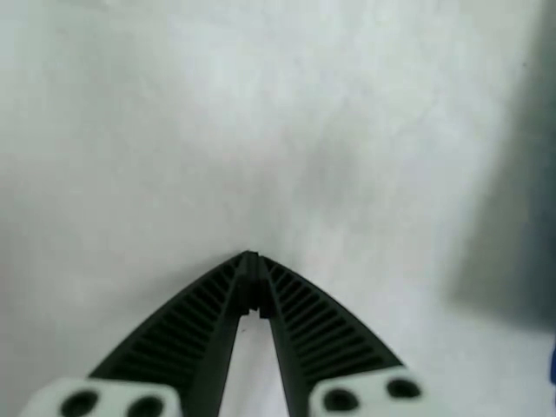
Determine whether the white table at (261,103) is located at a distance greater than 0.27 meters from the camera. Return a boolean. False
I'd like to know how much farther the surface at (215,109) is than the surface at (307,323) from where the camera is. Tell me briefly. The surface at (215,109) is farther by 0.030 meters.
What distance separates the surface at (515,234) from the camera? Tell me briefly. 0.118 meters, roughly.
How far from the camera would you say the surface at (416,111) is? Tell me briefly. Its depth is about 0.118 meters.
